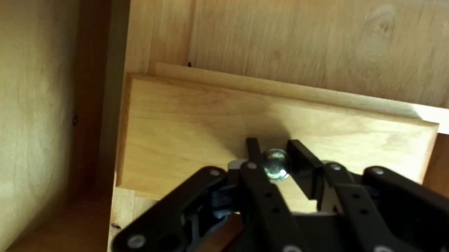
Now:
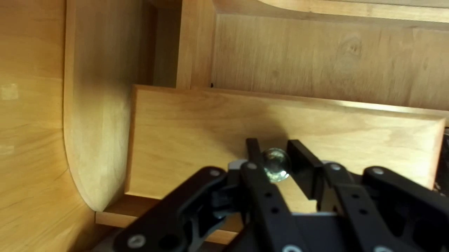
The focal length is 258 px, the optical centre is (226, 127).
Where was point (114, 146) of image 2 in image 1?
[28, 149]
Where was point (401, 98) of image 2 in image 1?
[438, 98]
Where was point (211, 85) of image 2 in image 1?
[188, 65]
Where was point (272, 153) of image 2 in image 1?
moved
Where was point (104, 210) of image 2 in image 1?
[9, 249]
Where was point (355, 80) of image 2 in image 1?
[381, 71]
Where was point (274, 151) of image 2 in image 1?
moved
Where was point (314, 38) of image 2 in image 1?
[333, 9]
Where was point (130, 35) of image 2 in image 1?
out of view
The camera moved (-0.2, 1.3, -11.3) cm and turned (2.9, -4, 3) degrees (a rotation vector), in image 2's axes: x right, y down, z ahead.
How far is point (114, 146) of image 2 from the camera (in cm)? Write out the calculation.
Same point in image 1: (28, 149)
Lens distortion: small
Without the rotation = (28, 149) rotated by (-2.9, 4, -3) degrees = (56, 170)
Disparity in x = 56 - 114 = -58 px
Pixels from centre = 56 - 226 = -170 px
Depth = (focal length * move right - pixels from centre * move ahead) / disparity = (258 * (-0.2) - (-170) * (-11.3)) / (-58) = (-51.6 - 1921) / (-58) = -1972.6 / (-58) = 34.0 cm
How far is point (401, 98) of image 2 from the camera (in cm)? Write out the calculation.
Same point in image 1: (438, 98)
Lens distortion: small
Without the rotation = (438, 98) rotated by (-2.9, 4, -3) degrees = (467, 98)
Disparity in x = 467 - 401 = 66 px
Pixels from centre = 467 - 226 = 241 px
Depth = (focal length * move right - pixels from centre * move ahead) / disparity = (258 * (-0.2) - 241 * (-11.3)) / 66 = (-51.6 - (-2723.3)) / 66 = 2671.7 / 66 = 40.5 cm
